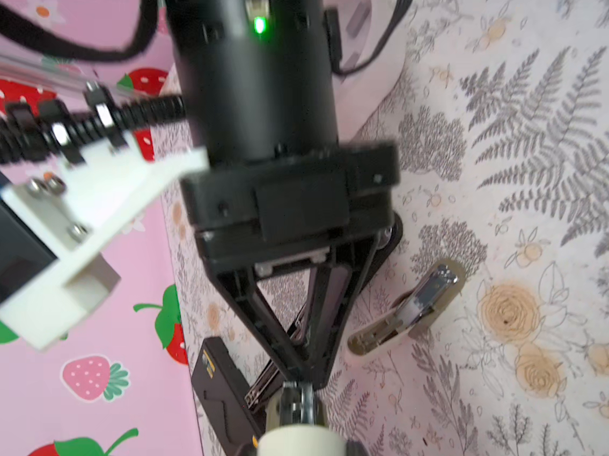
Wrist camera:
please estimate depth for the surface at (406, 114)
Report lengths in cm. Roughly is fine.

33 cm

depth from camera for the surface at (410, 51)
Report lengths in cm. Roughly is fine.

33 cm

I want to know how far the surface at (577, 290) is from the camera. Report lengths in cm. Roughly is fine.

23 cm

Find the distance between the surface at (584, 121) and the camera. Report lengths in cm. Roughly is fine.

23 cm

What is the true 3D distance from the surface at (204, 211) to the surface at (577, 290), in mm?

241 mm

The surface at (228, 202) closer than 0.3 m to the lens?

Yes

